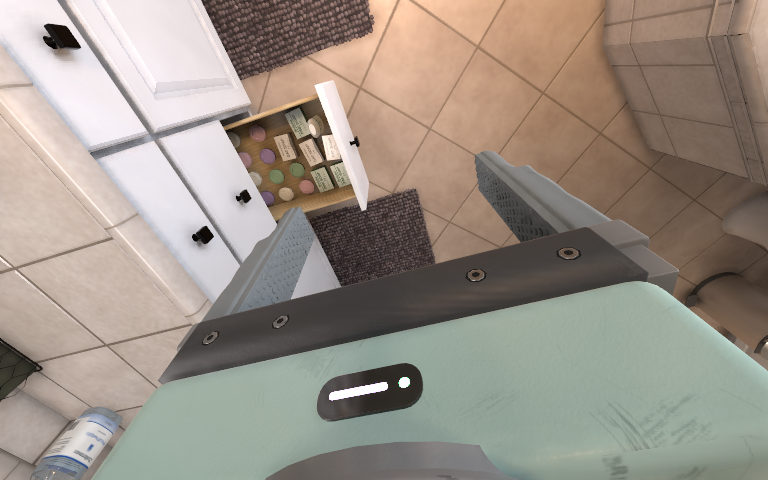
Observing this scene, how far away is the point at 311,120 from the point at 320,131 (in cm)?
5.4

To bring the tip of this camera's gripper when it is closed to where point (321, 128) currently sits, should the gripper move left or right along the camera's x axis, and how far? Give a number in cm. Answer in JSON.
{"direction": "left", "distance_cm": 21.5}

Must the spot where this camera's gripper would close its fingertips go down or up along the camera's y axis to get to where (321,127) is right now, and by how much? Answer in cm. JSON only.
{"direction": "up", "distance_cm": 35.5}

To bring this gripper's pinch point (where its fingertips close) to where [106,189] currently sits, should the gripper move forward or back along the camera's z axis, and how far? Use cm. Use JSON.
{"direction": "forward", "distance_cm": 26.3}

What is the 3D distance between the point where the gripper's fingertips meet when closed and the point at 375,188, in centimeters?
111.3

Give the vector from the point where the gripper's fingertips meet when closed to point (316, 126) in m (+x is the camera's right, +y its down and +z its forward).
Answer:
(-0.219, -0.337, 0.745)

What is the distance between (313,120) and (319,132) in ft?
0.132

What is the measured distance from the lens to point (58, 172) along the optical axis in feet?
1.340

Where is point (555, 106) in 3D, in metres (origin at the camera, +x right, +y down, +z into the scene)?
(0.659, -0.513, 1.114)

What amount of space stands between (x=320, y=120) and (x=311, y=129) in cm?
9.0

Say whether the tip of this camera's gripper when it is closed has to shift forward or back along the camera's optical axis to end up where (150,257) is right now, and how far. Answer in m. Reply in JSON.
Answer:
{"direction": "forward", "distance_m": 0.307}

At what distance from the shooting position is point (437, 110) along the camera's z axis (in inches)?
44.01

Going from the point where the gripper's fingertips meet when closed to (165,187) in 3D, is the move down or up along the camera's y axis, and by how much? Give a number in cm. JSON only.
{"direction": "up", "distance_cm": 7.6}

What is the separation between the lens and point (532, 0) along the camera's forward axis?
950 mm

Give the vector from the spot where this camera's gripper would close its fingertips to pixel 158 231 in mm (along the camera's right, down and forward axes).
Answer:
(-413, 11, 343)

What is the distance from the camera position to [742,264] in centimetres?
150.9

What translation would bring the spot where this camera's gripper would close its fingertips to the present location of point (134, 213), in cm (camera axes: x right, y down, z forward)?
(-41.7, -1.8, 29.7)

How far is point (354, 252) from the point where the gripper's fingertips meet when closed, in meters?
1.273

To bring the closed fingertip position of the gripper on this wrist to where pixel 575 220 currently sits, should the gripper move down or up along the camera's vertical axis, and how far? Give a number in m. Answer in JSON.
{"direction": "down", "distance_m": 0.020}

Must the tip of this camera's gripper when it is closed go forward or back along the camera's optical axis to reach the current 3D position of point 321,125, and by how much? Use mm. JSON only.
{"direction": "forward", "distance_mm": 803}
